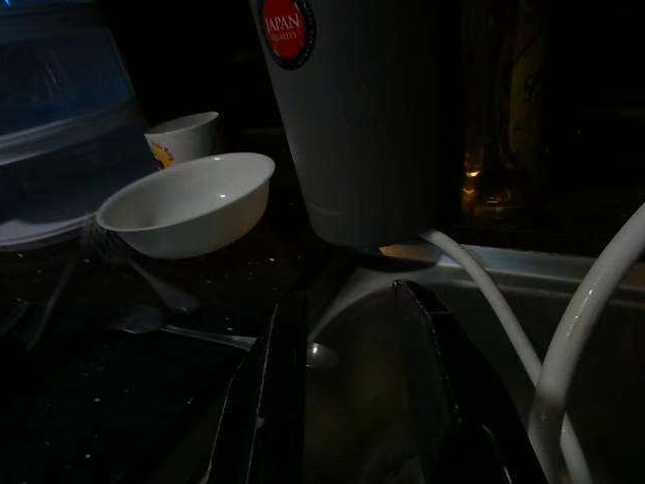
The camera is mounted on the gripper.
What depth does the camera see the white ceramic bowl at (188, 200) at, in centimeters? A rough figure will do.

41

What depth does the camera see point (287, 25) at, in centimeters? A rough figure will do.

24

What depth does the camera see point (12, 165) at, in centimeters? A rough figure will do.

45

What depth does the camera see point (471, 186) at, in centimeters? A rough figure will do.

31

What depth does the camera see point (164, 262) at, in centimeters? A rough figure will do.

34

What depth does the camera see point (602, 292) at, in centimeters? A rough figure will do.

11

